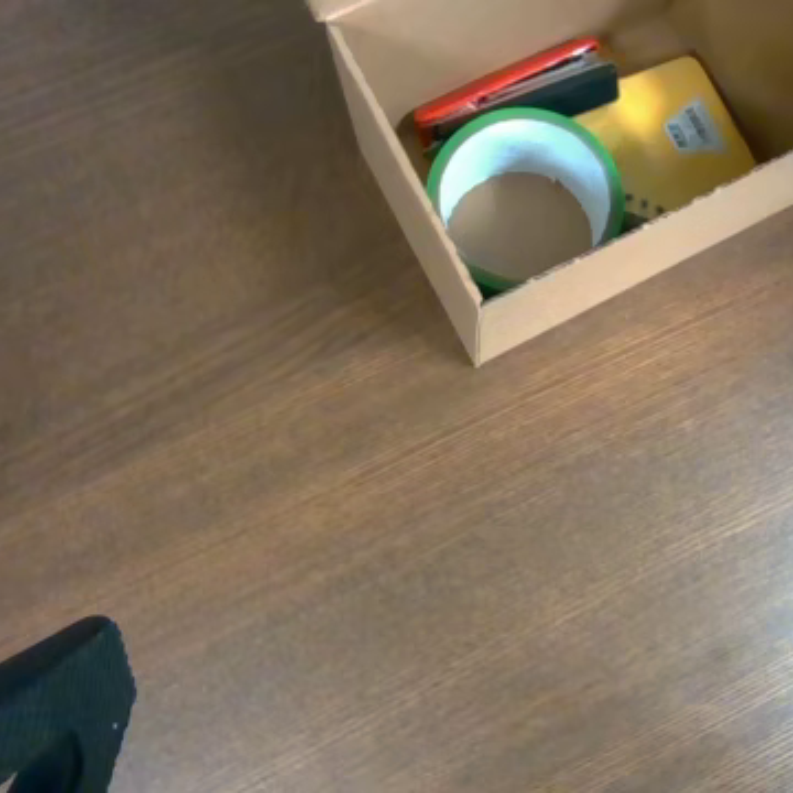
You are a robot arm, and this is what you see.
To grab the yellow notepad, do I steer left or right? From what I can see, right.
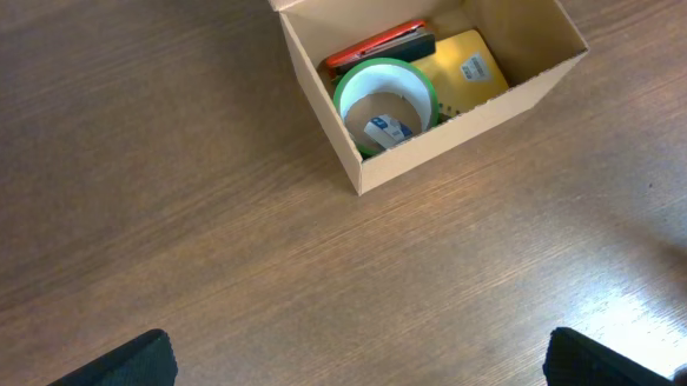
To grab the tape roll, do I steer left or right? From what I can see, right.
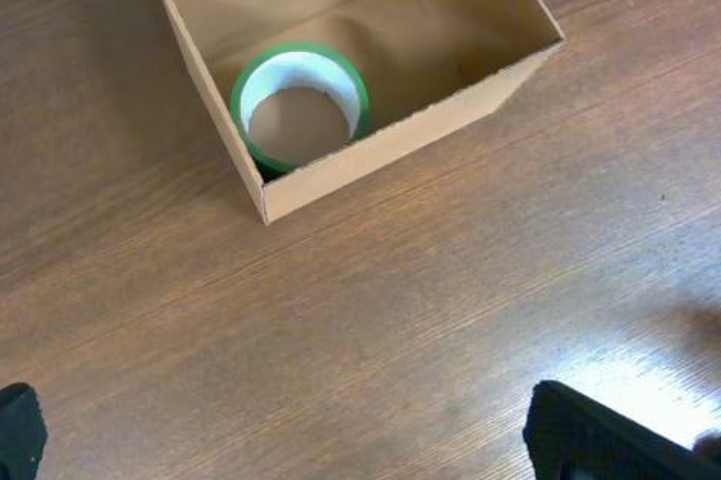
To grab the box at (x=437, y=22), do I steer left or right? From what I can see, right.
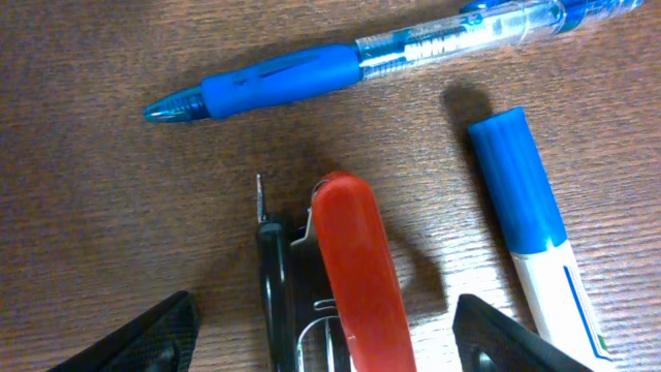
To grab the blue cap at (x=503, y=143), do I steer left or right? From what I can see, right.
